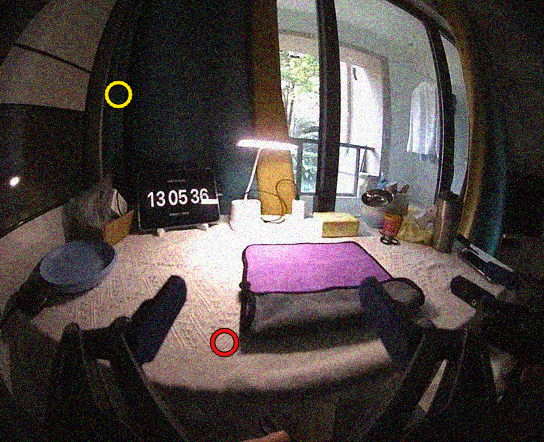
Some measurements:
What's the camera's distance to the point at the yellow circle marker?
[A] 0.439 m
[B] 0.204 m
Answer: A
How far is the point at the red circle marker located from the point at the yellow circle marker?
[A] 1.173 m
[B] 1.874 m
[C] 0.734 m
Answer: C
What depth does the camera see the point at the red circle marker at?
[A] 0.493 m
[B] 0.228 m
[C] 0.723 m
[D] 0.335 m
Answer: B
